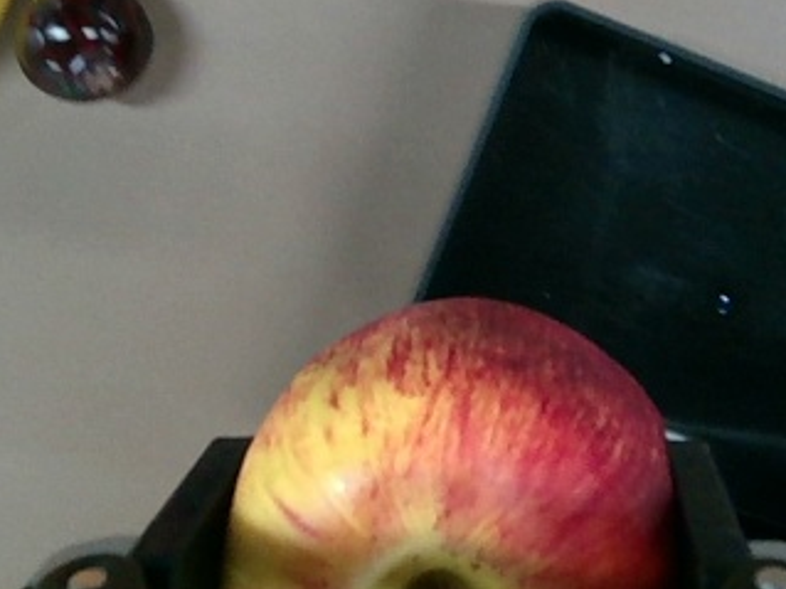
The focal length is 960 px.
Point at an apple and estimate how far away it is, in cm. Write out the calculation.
Location: (452, 538)
Edge pixels: (232, 516), (671, 516)
Size in pixels = 671 - 232 = 439 px
Physical size ≈ 6.2 cm
Depth = focal length · physical size / size in pixels = 960 · 6.2 / 439 = 13.6 cm
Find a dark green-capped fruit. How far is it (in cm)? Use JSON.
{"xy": [85, 33], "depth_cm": 43.7}
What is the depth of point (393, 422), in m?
0.130
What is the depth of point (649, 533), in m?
0.132
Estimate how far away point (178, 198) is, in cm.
50.3
